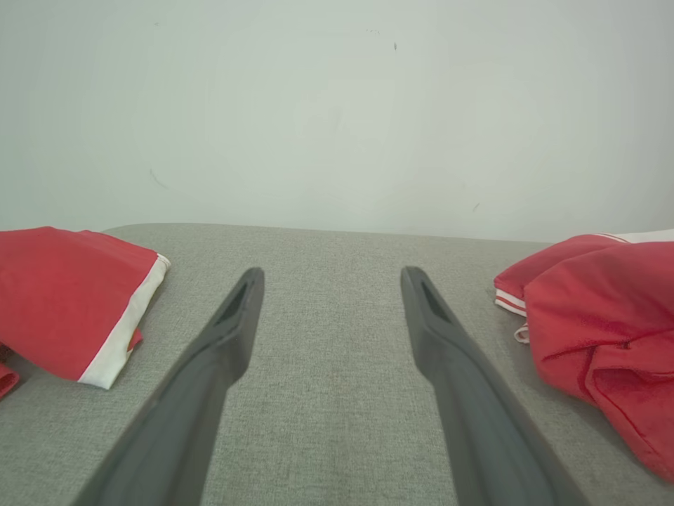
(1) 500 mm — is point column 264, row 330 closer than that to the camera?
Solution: yes
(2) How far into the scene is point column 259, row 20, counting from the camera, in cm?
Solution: 52.4 cm
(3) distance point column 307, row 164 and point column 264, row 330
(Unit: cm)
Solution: 40.2 cm
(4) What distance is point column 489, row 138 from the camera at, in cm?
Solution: 60.0 cm
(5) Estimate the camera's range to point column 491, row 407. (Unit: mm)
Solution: 65 mm
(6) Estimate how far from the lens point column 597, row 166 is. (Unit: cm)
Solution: 61.8 cm
